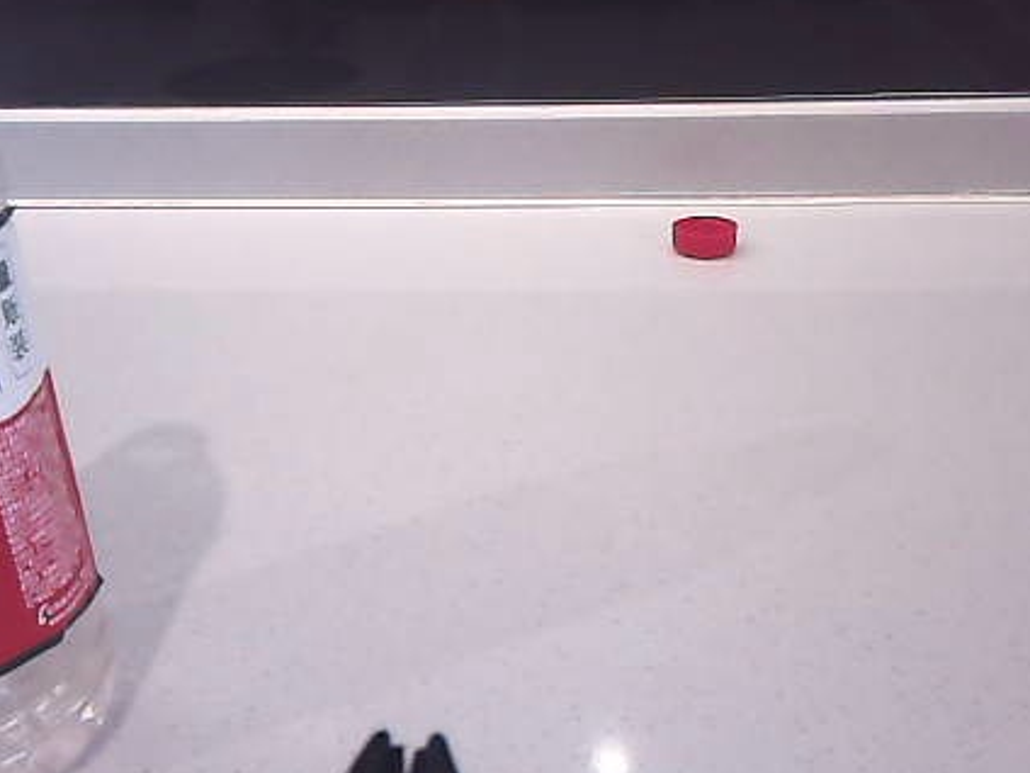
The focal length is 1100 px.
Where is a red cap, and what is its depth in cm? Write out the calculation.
Location: (705, 239)
Edge pixels: (674, 238), (734, 238)
Size in the image = 734 - 674 = 60 px
Real size ≈ 3.1 cm
Depth = focal length * real size / size in the image = 1100 * 3.1 / 60 = 56.8 cm
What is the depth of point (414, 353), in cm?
46.4
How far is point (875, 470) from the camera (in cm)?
36.9
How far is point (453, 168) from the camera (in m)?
0.643
